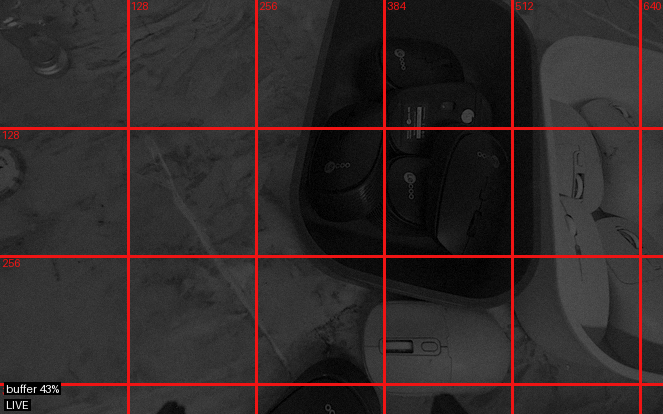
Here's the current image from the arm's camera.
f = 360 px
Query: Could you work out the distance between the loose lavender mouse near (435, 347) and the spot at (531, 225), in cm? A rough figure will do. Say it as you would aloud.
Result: ten centimetres
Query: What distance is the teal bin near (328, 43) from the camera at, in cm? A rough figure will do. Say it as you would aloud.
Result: twenty-seven centimetres
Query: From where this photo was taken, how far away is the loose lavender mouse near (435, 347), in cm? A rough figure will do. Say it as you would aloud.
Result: twenty-four centimetres
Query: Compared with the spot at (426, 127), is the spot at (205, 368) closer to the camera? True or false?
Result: true
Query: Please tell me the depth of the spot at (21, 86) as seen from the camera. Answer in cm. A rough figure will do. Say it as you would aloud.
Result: twenty-eight centimetres
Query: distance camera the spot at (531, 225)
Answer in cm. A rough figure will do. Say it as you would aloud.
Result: twenty-five centimetres
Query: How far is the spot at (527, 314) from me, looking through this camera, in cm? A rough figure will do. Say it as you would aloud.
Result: twenty-seven centimetres
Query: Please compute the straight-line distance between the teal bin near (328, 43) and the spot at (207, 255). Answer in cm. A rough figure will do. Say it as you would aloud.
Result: seventeen centimetres
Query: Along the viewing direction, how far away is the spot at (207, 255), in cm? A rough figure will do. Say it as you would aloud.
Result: twenty-seven centimetres
